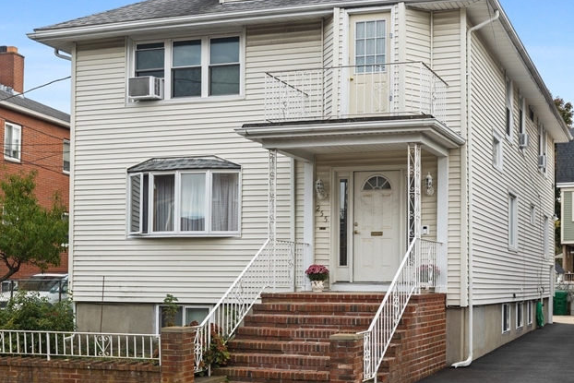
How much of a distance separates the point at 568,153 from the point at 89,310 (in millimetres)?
34821

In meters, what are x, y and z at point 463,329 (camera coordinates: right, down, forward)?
(3.12, 2.45, 16.82)

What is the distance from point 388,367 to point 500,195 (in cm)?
832

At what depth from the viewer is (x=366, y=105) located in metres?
17.0

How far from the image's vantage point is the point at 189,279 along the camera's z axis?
728 inches

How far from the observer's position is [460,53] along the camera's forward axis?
17070mm

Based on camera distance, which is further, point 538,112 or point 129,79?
point 538,112

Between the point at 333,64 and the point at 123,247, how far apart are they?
18.6 ft

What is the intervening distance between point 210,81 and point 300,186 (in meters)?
2.83

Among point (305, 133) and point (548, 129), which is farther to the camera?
point (548, 129)

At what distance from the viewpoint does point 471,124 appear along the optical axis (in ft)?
56.2

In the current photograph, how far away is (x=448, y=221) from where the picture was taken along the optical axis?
17.0 metres

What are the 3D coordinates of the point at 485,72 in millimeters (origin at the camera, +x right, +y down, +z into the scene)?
(3954, -2367, 18923)

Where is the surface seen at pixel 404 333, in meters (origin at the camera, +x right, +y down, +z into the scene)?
(1.75, 2.11, 14.15)

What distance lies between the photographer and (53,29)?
19.3m

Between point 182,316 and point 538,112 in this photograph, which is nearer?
point 182,316

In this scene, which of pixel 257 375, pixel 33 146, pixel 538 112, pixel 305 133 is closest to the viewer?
pixel 257 375

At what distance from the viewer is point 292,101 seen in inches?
697

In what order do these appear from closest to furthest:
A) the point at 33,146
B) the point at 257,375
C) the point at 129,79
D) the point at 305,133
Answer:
the point at 257,375
the point at 305,133
the point at 129,79
the point at 33,146

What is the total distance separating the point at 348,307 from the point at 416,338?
3.81 ft

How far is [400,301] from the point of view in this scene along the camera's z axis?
1442 cm

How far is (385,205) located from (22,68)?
2402cm

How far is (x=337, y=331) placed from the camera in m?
14.3
